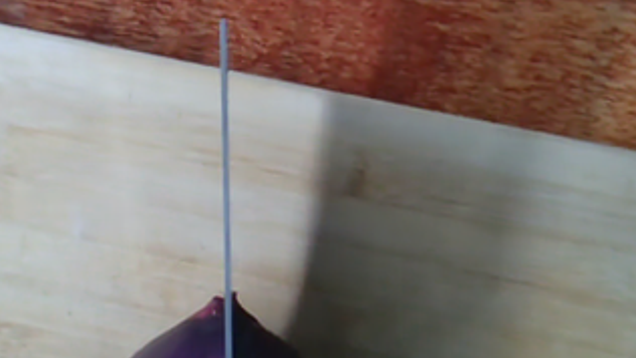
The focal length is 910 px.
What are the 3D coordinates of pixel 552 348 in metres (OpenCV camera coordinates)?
(0.091, 0.067, 0.362)

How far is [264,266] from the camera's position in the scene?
0.362m

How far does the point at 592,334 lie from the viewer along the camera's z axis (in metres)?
0.361

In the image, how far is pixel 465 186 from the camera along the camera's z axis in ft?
1.179

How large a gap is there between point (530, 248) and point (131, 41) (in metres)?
0.181

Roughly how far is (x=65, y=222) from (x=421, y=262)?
5.66 inches

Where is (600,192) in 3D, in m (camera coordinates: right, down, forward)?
(0.108, 0.005, 0.359)

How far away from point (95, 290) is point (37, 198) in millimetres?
44

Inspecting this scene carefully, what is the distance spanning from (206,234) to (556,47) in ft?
0.518

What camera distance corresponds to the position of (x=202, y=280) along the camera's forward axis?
36.3 cm

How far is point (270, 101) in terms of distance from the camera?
359 millimetres

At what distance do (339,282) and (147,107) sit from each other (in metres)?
0.103

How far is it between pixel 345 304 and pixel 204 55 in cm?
11.7

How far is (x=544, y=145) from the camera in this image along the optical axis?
35.9 centimetres

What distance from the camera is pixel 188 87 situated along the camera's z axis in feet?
1.177

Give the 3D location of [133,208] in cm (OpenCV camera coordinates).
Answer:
(-7.4, 1.2, 36.1)

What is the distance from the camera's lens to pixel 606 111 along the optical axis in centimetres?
37.5

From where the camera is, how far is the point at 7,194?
361 millimetres
